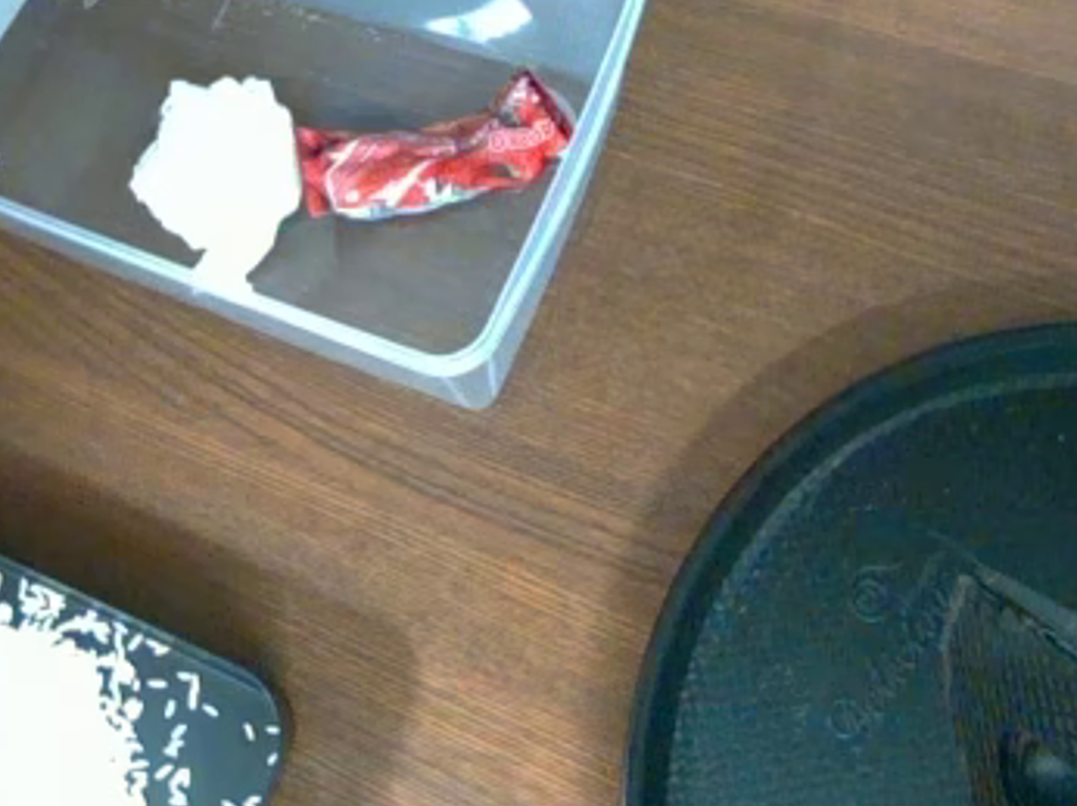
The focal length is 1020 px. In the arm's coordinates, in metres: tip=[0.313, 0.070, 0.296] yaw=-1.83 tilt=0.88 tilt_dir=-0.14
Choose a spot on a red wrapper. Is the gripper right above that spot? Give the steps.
Red wrapper: at (378, 172)
Going straight down, the gripper lands at: (568, 694)
Offset right in the image ≈ -0.074 m
Offset up in the image ≈ 0.207 m
Image right, in the arm's axes = (cos(yaw), sin(yaw)) = (cos(-1.83), sin(-1.83)) = (-0.256, -0.967)
Image up, in the arm's axes = (-sin(yaw), cos(yaw)) = (0.967, -0.256)
Move = offset right × image right + offset up × image up = -0.074 × (-0.256, -0.967) + 0.207 × (0.967, -0.256) = (0.219, 0.019) m
Target = tip + move = (0.313, 0.070) + (0.219, 0.019) = (0.532, 0.089) m
Distance to move = √(0.219² + 0.019²) = 0.220 m
Lined up (within 0.02 m)? 0.220 ≥ 0.02, so no
